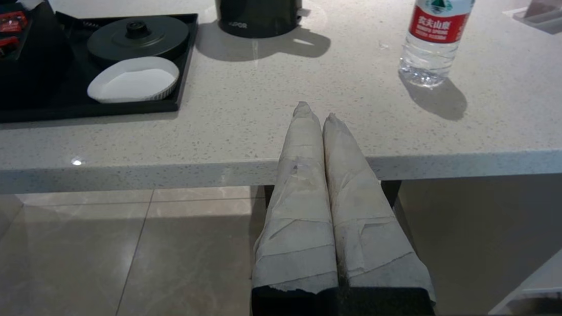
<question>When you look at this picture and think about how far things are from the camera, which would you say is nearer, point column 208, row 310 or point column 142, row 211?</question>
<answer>Point column 208, row 310 is closer.</answer>
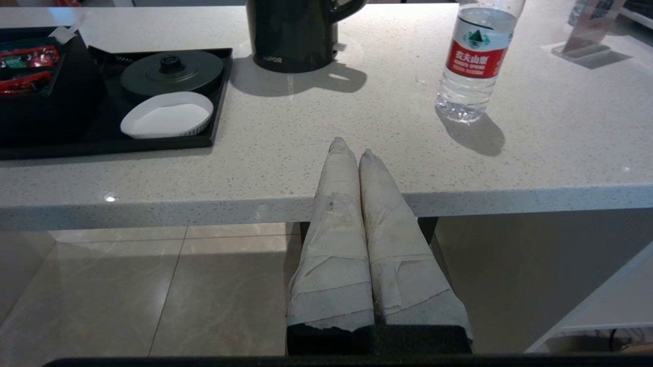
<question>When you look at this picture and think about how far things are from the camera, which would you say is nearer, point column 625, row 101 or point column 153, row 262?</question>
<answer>Point column 625, row 101 is closer.</answer>
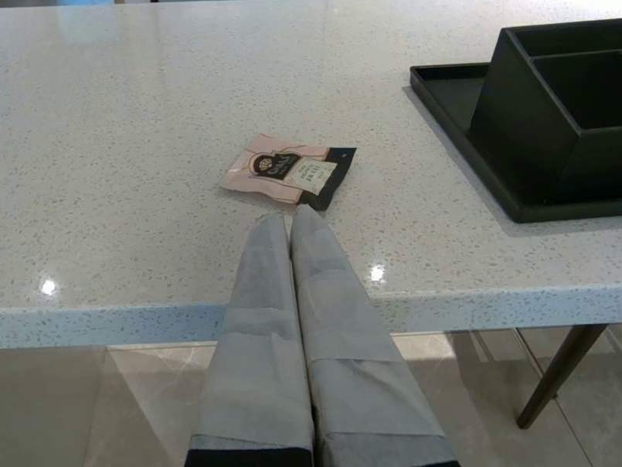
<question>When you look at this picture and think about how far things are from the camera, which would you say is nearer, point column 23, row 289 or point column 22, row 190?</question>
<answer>Point column 23, row 289 is closer.</answer>
